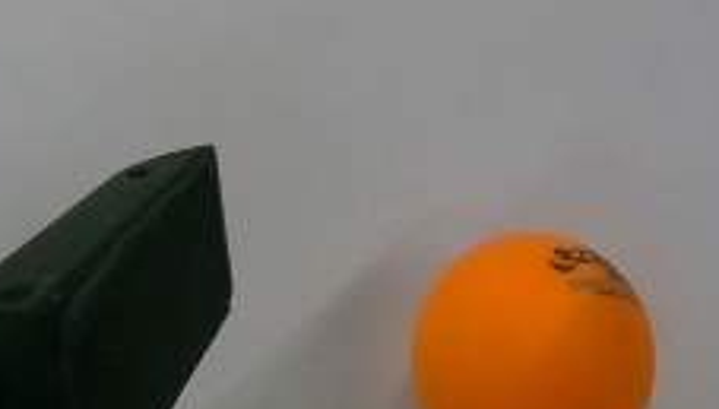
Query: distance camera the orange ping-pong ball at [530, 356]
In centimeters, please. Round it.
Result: Depth: 10 centimeters.
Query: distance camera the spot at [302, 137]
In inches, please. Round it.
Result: It's 6 inches away.
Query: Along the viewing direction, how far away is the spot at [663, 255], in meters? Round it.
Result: That's 0.15 meters.
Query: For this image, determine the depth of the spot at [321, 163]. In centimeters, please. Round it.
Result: Estimated at 16 centimeters.
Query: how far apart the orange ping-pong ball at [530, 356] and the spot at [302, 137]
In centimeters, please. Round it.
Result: About 8 centimeters apart.
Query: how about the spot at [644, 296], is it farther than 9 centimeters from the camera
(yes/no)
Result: Yes
